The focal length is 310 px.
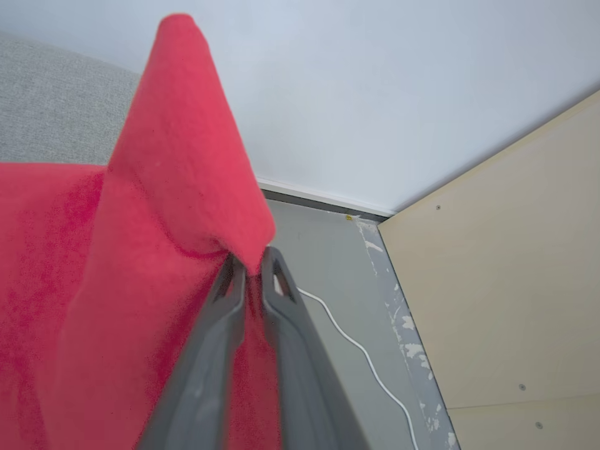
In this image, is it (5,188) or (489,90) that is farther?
(489,90)

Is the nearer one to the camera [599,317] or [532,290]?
[599,317]

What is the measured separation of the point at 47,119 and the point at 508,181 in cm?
95.3

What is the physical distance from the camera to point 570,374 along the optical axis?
674 mm

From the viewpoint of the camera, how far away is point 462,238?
0.912 metres

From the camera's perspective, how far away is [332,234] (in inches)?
38.10

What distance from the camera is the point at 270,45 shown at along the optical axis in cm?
49.5

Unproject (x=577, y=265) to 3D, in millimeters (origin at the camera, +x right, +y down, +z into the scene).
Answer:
(595, 89, 704)

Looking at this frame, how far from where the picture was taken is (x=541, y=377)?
0.712m

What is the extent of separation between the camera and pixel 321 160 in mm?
765

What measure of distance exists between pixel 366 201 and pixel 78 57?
82.8 centimetres

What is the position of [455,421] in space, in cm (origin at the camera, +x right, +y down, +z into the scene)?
(42.1, 53.0, 82.6)

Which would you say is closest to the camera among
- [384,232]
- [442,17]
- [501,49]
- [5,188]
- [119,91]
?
[5,188]

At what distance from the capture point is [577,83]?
0.736 meters

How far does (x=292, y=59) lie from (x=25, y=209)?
0.480 m

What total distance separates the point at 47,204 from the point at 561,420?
0.974 m

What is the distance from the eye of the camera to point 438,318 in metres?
0.923
